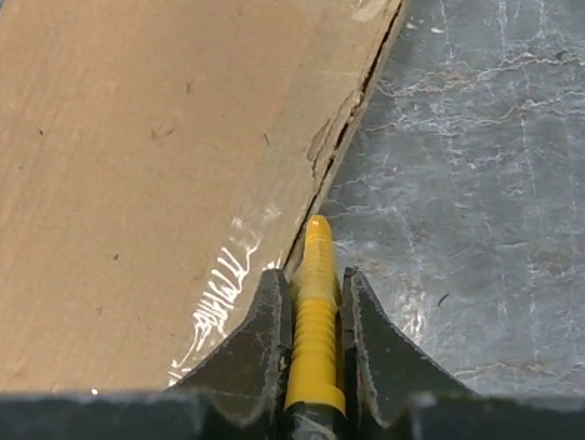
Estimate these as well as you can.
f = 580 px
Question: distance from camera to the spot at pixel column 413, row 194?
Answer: It's about 23.0 centimeters away.

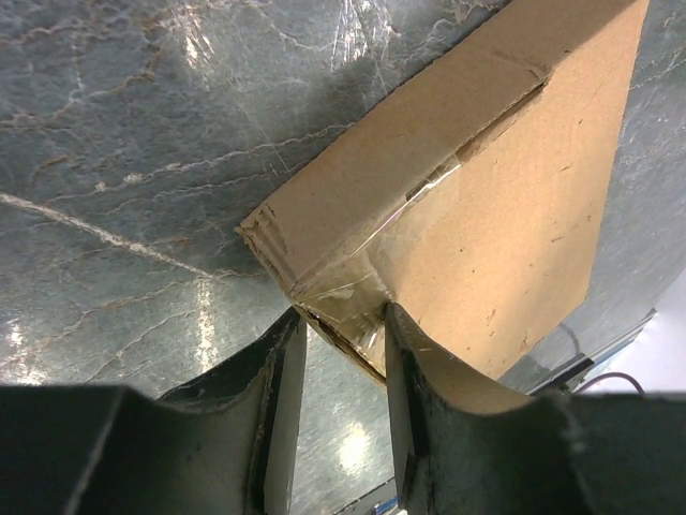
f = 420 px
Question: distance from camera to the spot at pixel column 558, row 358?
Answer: It's about 50.1 centimeters away.

